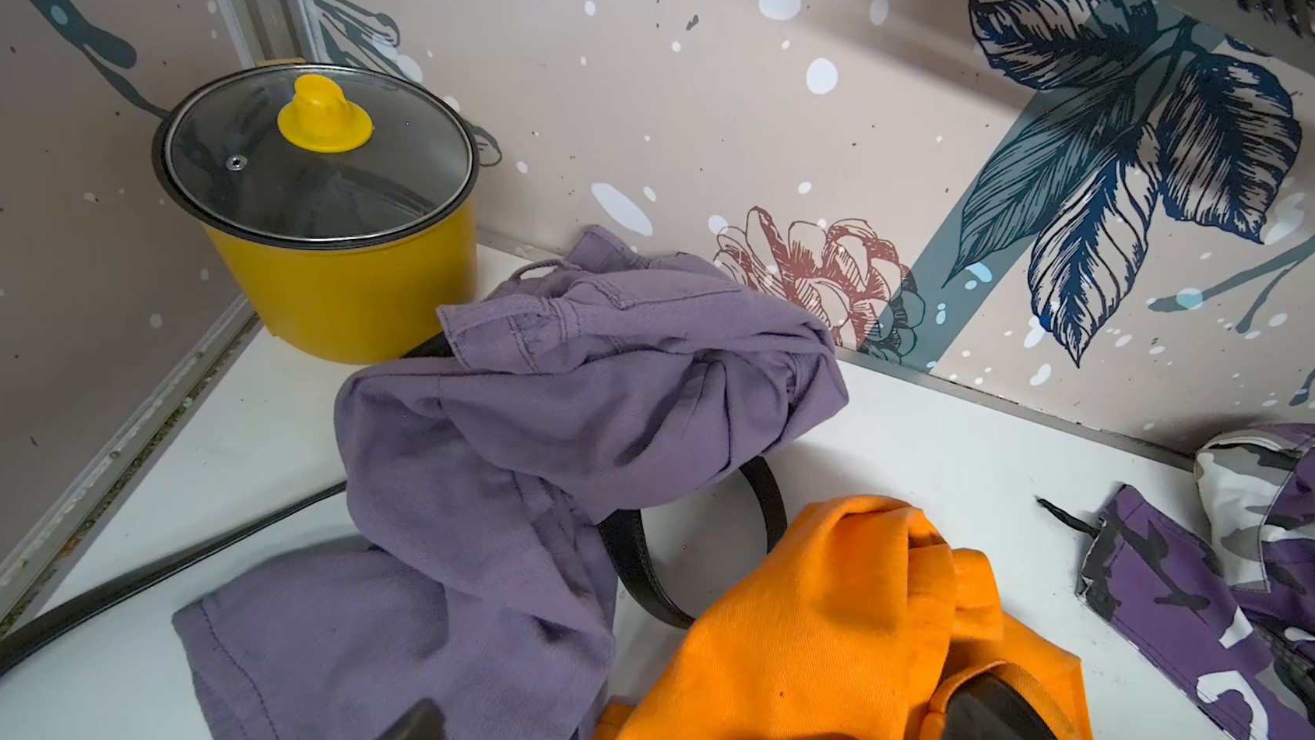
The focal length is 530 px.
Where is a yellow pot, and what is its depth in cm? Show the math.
Position in the image: (322, 163)
Edge pixels: (233, 274), (453, 110)
Span in pixels = sqrt((453 - 233)^2 + (274 - 110)^2) = 274 px
Real span ≈ 17.5 cm
Depth = focal length * real span / span in pixels = 530 * 17.5 / 274 = 33.9 cm
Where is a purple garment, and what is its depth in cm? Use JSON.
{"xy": [628, 374], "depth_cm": 32.4}
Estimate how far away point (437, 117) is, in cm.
37.2
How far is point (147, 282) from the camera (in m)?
0.36
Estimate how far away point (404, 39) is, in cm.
40.6
